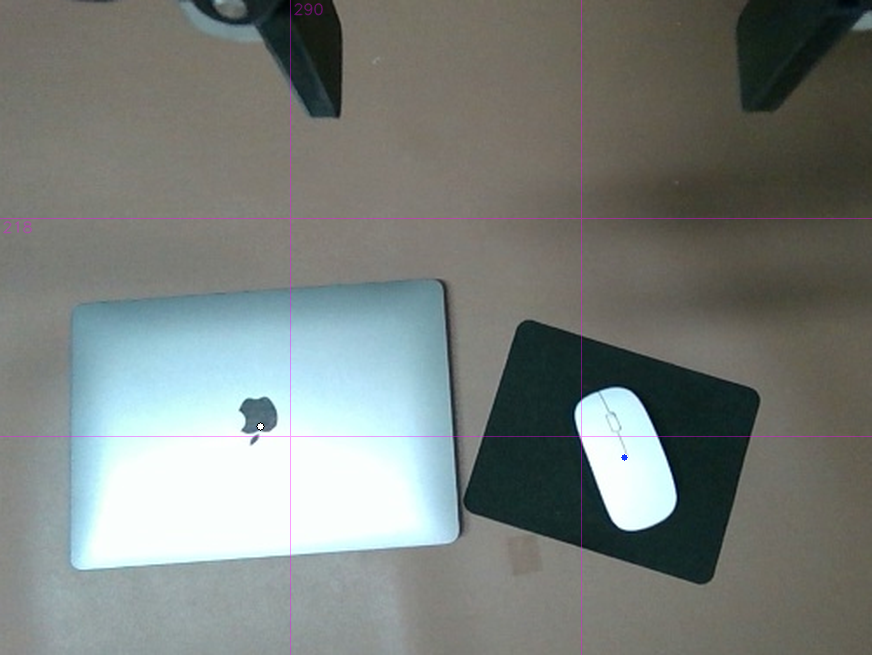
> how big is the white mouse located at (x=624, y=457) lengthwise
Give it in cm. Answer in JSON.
{"estimate_cm": 11.2}
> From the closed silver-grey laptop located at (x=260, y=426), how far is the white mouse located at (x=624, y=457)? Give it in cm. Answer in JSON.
{"estimate_cm": 28.6}
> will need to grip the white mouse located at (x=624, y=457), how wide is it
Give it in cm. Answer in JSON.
{"estimate_cm": 5.6}
